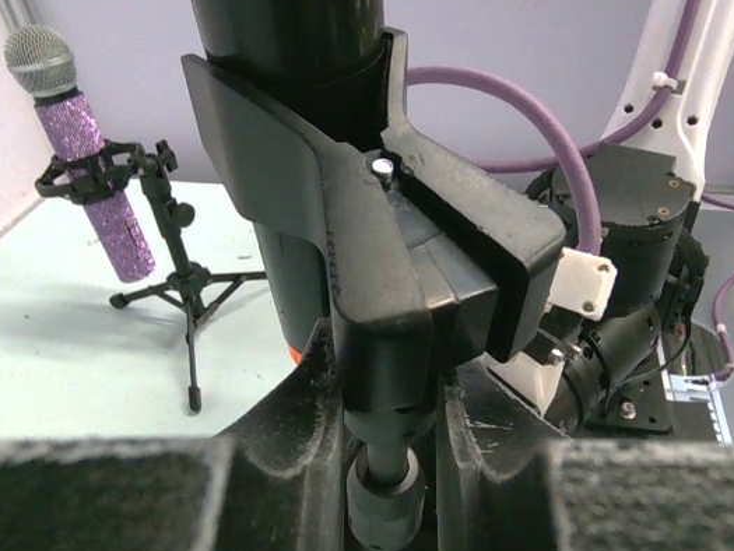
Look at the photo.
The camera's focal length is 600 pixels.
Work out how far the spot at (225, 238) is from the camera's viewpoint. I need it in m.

0.763 meters.

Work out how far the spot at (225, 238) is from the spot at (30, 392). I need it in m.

0.273 meters.

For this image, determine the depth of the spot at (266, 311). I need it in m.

0.652 meters.

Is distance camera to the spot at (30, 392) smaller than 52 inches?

Yep.

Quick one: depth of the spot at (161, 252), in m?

0.750 meters.

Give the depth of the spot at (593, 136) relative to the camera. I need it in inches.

29.8 inches.

